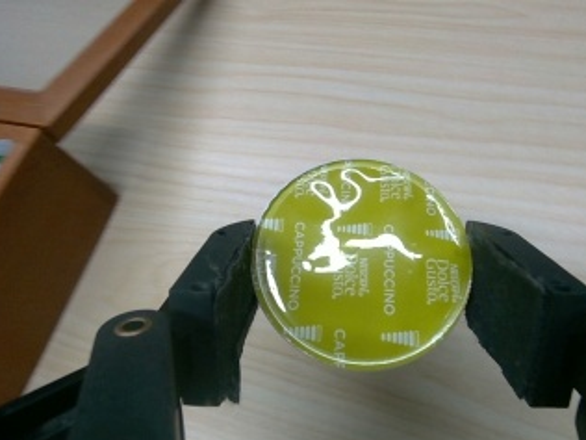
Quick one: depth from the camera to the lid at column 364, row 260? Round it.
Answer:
Close to 8 centimeters.
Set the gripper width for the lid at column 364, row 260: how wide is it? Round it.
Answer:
5 centimeters, roughly.
